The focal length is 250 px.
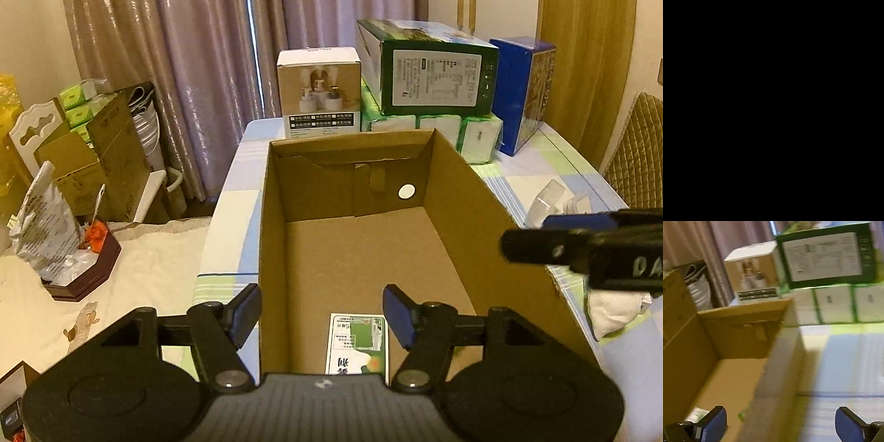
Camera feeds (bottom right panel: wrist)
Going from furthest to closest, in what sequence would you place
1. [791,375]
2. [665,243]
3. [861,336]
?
[665,243]
[861,336]
[791,375]

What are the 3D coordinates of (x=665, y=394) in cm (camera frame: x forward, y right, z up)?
(41.0, -19.1, -10.8)

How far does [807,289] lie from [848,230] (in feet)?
0.526

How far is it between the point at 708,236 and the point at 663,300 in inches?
24.42

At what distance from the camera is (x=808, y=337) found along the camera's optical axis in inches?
22.50

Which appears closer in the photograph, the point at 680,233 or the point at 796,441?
the point at 796,441

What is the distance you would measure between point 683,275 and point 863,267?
133.1 centimetres

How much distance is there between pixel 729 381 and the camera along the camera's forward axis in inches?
20.08

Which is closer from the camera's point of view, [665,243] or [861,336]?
[861,336]

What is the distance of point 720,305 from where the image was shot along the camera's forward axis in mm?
1865

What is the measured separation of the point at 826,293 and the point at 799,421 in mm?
290

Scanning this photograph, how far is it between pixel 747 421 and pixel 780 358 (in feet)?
0.418

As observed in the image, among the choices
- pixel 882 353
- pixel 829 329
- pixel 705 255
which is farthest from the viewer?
pixel 705 255

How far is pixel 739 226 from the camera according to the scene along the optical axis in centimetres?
159.9

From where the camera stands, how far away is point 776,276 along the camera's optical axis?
604 millimetres

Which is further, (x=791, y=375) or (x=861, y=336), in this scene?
(x=861, y=336)

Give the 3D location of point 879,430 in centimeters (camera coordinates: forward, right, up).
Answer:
(8.6, 4.0, -3.7)

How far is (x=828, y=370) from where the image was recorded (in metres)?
0.462

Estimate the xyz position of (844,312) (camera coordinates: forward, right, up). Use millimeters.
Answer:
(561, 160, 43)

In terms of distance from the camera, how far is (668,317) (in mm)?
1283

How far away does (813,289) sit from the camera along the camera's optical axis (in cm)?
55.3

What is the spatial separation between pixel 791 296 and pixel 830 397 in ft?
0.862

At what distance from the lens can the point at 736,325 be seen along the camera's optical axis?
1.690 ft
